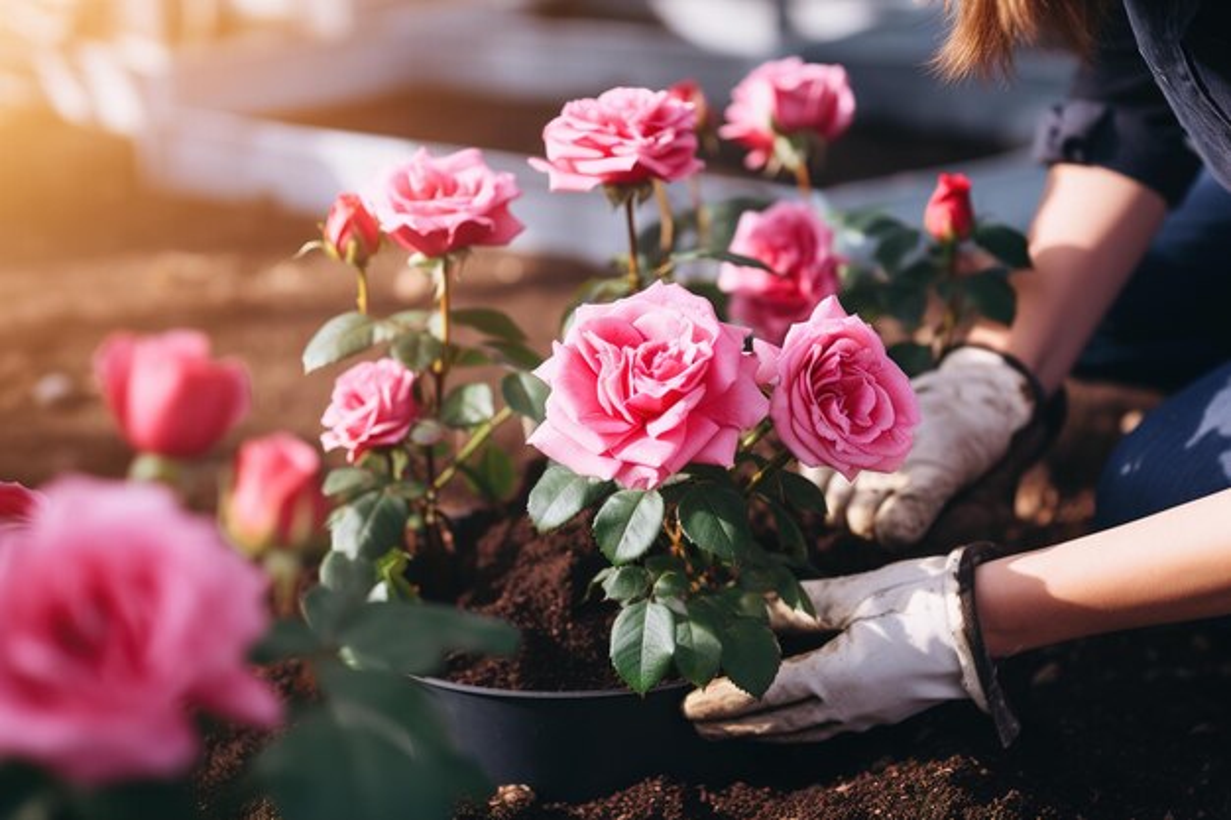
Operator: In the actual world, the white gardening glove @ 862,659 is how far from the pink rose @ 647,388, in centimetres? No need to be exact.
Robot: 22 cm
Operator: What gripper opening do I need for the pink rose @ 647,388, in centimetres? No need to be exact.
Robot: 11 cm
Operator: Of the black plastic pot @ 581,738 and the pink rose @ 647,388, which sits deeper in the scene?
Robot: the black plastic pot
